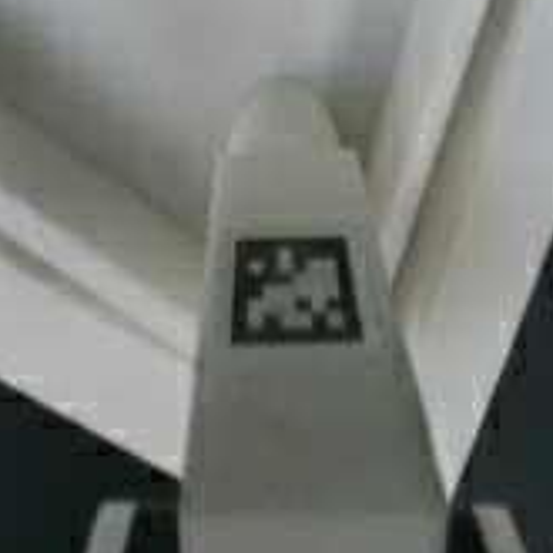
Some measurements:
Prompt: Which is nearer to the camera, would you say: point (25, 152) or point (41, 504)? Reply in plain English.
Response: Point (25, 152) is closer to the camera.

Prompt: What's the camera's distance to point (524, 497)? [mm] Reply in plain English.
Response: It's about 180 millimetres away.

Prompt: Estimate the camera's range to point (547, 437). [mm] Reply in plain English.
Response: About 173 millimetres.

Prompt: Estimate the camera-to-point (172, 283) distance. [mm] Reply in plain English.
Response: 137 millimetres from the camera.

